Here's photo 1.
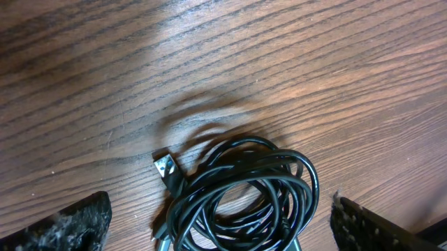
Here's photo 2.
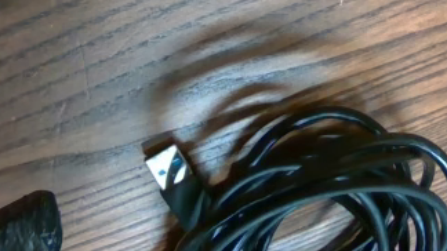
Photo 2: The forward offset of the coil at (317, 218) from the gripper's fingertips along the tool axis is 3in.
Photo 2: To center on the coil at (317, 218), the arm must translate right.
